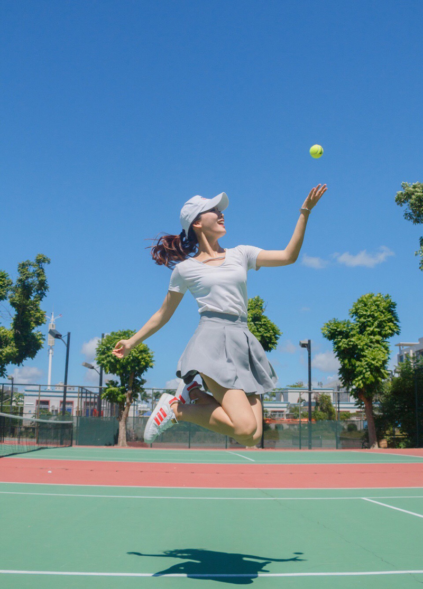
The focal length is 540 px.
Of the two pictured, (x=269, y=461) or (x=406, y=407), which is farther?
(x=406, y=407)

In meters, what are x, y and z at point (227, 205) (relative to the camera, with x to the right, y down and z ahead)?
(0.11, -0.63, 3.83)

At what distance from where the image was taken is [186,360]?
341cm

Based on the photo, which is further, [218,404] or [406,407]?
[406,407]

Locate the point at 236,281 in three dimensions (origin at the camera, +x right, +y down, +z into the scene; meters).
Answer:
(0.16, -0.08, 3.51)

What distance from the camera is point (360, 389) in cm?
2352

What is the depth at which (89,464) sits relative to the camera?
14.7 metres

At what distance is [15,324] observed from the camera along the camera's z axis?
1093 inches

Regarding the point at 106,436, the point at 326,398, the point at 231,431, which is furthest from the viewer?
the point at 326,398

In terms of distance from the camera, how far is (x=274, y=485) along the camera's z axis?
10.8 meters

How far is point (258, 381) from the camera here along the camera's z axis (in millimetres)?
3572

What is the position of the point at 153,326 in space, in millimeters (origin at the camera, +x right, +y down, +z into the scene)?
(-412, 227, 3814)

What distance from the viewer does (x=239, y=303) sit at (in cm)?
354

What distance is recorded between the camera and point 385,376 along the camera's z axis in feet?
76.4

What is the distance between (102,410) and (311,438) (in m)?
9.83

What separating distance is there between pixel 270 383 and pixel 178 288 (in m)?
0.89

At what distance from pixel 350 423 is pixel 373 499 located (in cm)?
1620

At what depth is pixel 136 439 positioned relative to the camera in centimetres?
2258

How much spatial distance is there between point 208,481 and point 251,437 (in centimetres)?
867

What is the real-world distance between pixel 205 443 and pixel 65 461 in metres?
8.38

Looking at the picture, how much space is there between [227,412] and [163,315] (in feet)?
2.96

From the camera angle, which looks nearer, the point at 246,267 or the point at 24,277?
the point at 246,267

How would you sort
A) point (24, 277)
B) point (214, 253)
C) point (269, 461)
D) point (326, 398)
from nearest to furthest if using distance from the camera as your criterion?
1. point (214, 253)
2. point (269, 461)
3. point (24, 277)
4. point (326, 398)
